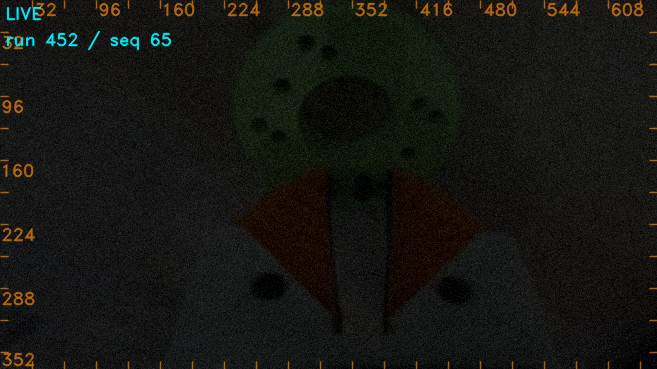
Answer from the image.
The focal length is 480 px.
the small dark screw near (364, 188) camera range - 19.7 centimetres
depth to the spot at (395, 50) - 18.6 centimetres
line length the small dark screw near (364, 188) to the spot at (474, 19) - 7.9 centimetres
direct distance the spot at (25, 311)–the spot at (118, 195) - 10.3 centimetres
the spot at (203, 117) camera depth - 20.8 centimetres
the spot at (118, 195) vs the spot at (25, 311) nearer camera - The spot at (118, 195)
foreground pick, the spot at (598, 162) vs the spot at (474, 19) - The spot at (474, 19)
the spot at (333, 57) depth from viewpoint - 18.4 centimetres
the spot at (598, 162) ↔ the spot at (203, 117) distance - 17.7 centimetres
